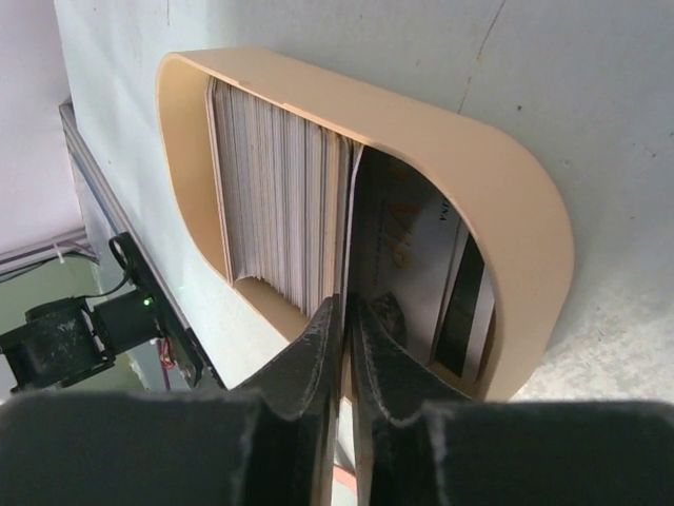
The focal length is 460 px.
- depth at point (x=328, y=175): 5.9 inches.
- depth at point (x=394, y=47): 5.9 inches.
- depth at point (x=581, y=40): 4.1 inches.
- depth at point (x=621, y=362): 4.9 inches.
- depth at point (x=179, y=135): 8.7 inches.
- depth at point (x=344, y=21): 6.4 inches.
